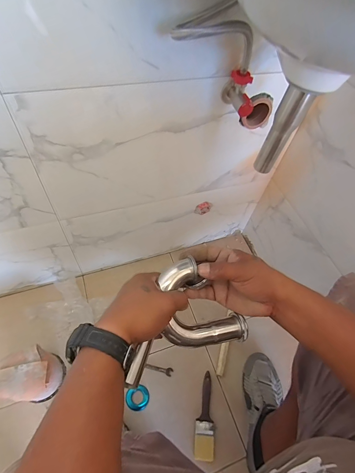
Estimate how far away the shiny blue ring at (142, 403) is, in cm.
70.4
